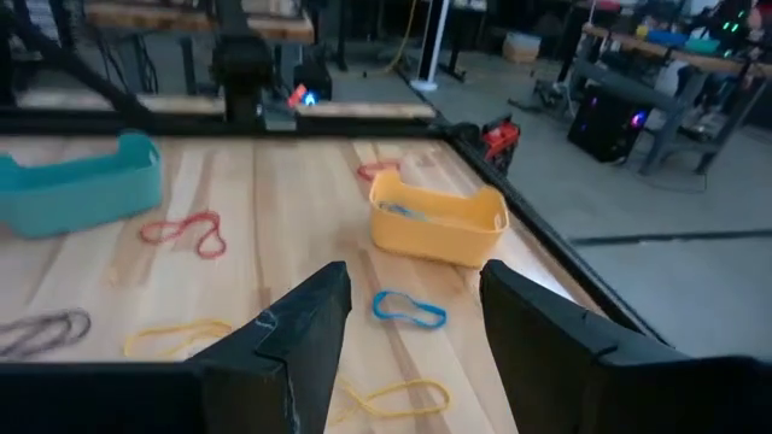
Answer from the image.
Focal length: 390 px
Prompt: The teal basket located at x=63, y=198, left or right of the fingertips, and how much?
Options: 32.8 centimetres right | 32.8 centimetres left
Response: 32.8 centimetres left

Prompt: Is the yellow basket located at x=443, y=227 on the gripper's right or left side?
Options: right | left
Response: right

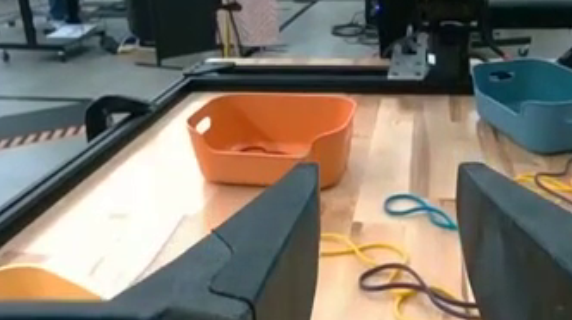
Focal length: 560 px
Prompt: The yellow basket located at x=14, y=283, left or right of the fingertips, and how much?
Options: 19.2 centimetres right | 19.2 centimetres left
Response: 19.2 centimetres left

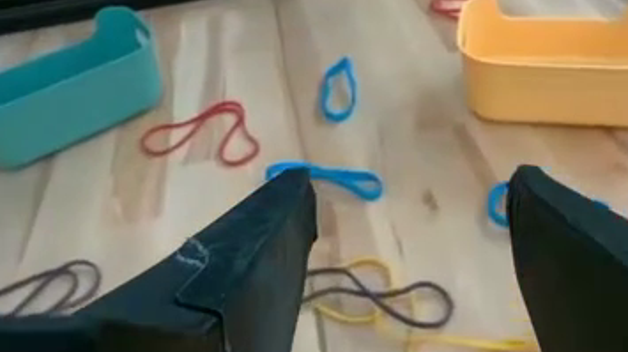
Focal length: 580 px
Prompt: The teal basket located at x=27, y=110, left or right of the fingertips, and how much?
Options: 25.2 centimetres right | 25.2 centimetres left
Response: 25.2 centimetres left

